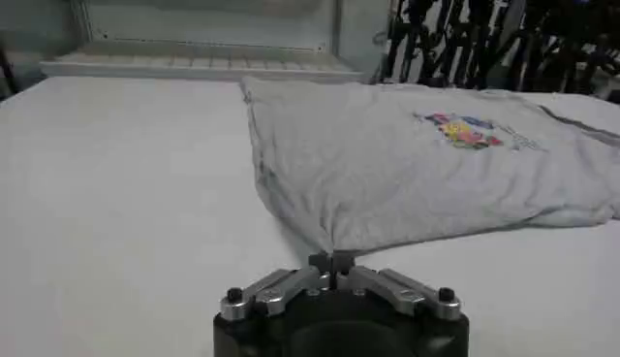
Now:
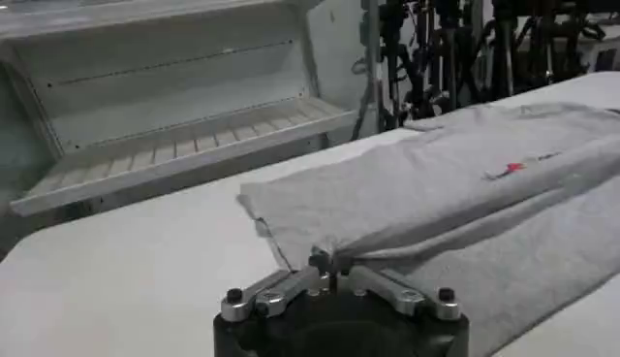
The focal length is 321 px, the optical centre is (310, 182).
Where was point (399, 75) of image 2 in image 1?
[414, 52]
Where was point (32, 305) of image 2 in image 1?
[52, 111]
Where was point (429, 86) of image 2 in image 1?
[440, 74]
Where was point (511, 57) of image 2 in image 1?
[527, 69]
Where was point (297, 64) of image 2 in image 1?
[325, 18]
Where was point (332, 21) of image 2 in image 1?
out of view
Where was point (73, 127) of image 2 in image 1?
[105, 16]
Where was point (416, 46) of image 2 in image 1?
[435, 29]
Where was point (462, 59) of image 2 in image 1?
[481, 61]
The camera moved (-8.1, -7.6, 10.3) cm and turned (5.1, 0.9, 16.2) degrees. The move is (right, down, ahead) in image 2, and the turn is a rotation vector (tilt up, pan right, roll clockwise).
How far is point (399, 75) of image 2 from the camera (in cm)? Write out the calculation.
Same point in image 1: (414, 52)
Lens distortion: small
Without the rotation = (414, 52) rotated by (-5.1, -0.9, -16.2) degrees = (370, 62)
Shift in x = 370 - 399 = -29 px
Pixels from centre = 370 - 310 = 60 px
Depth = (focal length * move right - pixels from centre * move ahead) / shift = (321 * (-8.1) - 60 * 10.3) / (-29) = (-2600.1 - 618) / (-29) = -3218.1 / (-29) = 111.0 cm
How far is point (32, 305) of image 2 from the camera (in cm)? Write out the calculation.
Same point in image 1: (52, 111)
Lens distortion: small
Without the rotation = (52, 111) rotated by (-5.1, -0.9, -16.2) degrees = (39, 215)
Shift in y = 215 - 305 = -90 px
Pixels from centre = 215 - 182 = 33 px
Depth = (focal length * move down - pixels from centre * move ahead) / shift = (321 * (-7.6) - 33 * 10.3) / (-90) = (-2439.6 - 339.9) / (-90) = -2779.5 / (-90) = 30.9 cm
